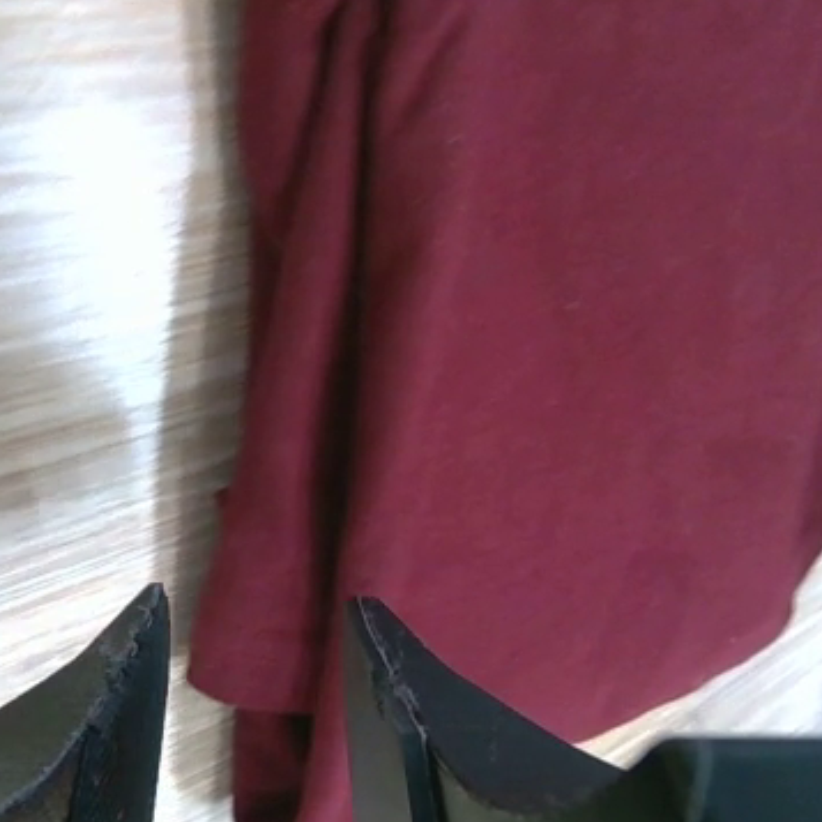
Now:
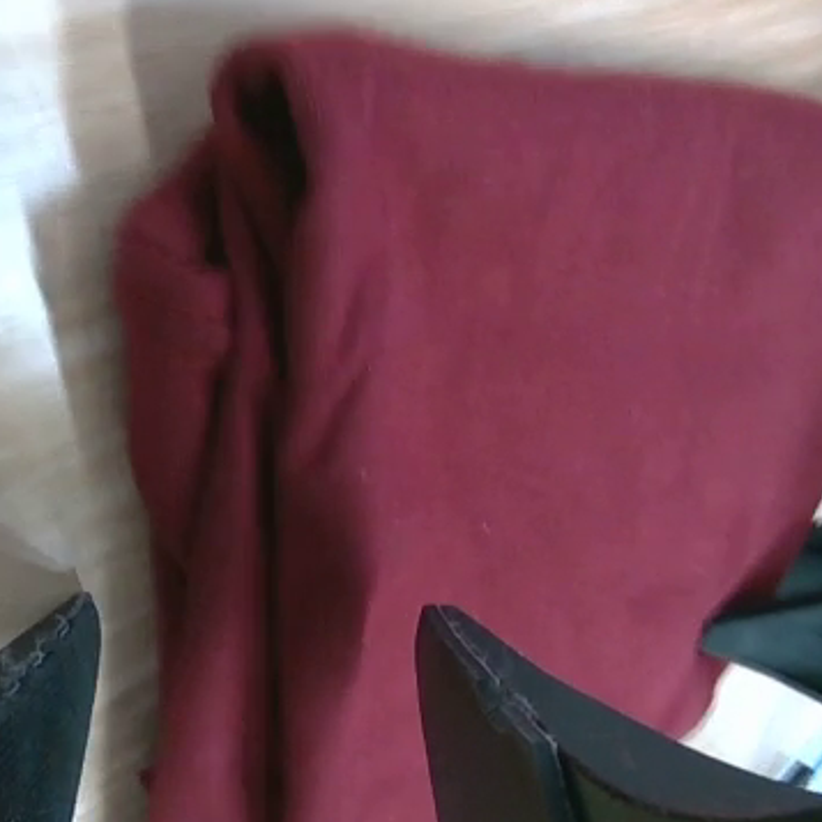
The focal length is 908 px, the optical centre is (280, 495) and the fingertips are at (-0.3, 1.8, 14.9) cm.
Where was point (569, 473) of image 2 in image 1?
[660, 269]
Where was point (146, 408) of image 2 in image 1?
[257, 65]
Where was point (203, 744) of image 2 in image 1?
[279, 442]
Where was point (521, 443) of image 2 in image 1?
[613, 217]
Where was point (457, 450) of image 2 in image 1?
[540, 208]
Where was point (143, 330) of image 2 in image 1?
out of view
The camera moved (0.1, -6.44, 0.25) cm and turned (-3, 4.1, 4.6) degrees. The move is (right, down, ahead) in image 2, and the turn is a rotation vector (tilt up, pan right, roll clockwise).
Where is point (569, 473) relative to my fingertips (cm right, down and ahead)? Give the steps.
In image 1: (660, 269)
Lens distortion: small
Without the rotation = (660, 269) rotated by (3, -4.1, -4.6) degrees = (570, 197)
Parallax in y = 197 − 473 = -276 px
Pixels from centre = 197 − 495 = -298 px
Depth = (focal length × move down − pixels from centre × move ahead) / parallax = (908 × (-6.44) − (-298) × 0.25) / (-276) = (-5847.52 − (-74.5)) / (-276) = -5773.02 / (-276) = 20.9 cm
Right of the camera = (x − centre x) × depth / focal length = (569 − 280) × 20.9 / 908 = 6.7 cm
Down from the camera = (y − centre y) × depth / focal length = (473 − 495) × 20.9 / 908 = -0.5 cm
From the fingertips = (right, down, depth) − fingertips = (6.7, -0.5, 20.9) − (-0.3, 1.8, 14.9) = (7.0, -2.3, 6.0) cm
Between the fingers? no
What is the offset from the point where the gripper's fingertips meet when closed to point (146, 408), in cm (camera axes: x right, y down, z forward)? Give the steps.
In image 1: (257, 65)
Lens distortion: small
Without the rotation = (257, 65) rotated by (3, -4.1, -4.6) degrees = (153, 9)
Parallax in y = 9 − 408 = -399 px
Pixels from centre = 9 − 495 = -486 px
Depth = (focal length × move down − pixels from centre × move ahead) / parallax = (908 × (-6.44) − (-486) × 0.25) / (-399) = (-5847.52 − (-121.5)) / (-399) = -5726.02 / (-399) = 14.4 cm
Right of the camera = (x − centre x) × depth / focal length = (146 − 280) × 14.4 / 908 = -2.1 cm
Down from the camera = (y − centre y) × depth / focal length = (408 − 495) × 14.4 / 908 = -1.4 cm
From the fingertips = (right, down, depth) − fingertips = (-2.1, -1.4, 14.4) − (-0.3, 1.8, 14.9) = (-1.8, -3.2, -0.5) cm
Between the fingers? no
